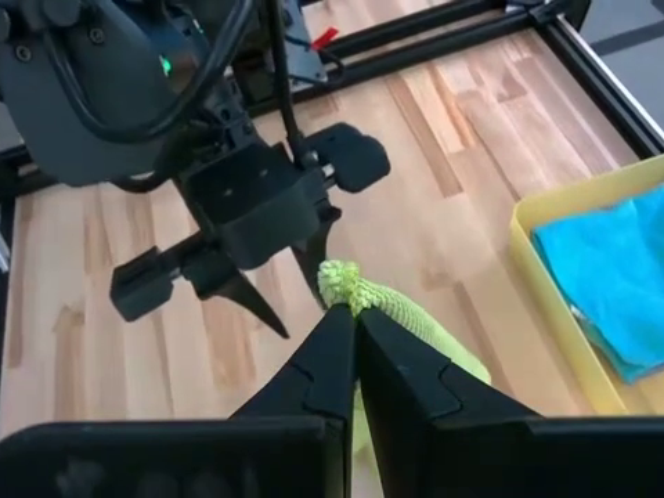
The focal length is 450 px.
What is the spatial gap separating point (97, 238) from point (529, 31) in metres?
0.608

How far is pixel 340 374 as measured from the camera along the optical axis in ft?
0.233

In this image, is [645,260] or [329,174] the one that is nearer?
[329,174]

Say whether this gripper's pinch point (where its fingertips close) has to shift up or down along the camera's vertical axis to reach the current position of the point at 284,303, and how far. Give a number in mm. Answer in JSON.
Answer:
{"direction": "down", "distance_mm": 38}

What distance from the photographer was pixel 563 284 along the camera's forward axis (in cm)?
39.6

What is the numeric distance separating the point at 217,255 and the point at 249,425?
9.27 inches

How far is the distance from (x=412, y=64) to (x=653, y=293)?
38.6 centimetres

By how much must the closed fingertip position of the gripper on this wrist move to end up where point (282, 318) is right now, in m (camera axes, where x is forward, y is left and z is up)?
(0.348, 0.059, -0.053)

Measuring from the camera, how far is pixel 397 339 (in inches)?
3.35

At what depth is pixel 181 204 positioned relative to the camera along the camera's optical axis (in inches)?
21.29

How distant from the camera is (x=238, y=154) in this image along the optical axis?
0.782 feet

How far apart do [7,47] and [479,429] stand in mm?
189

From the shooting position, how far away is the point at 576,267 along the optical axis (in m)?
0.404

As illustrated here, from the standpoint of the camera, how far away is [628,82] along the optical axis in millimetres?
1572

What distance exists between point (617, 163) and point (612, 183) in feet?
0.291

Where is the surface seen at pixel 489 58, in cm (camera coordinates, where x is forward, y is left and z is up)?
(57.6, -20.1, 24.4)

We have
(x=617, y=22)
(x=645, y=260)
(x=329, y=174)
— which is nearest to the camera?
(x=329, y=174)

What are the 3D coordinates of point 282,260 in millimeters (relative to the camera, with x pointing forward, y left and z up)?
(487, 53, -13)

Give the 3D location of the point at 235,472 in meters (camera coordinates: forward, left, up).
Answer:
(0.036, 0.008, -0.018)

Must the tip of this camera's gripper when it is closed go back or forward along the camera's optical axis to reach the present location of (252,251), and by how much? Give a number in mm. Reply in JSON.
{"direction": "forward", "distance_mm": 107}

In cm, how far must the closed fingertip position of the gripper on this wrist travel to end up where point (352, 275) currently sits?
1.5

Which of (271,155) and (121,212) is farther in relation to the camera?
(121,212)

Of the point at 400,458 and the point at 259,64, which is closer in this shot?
the point at 400,458

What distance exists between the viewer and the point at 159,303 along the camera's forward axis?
0.252 meters

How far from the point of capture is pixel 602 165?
48.4 centimetres

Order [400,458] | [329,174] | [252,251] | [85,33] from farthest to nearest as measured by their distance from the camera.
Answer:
[329,174] > [252,251] > [85,33] > [400,458]

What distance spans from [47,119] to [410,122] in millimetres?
448
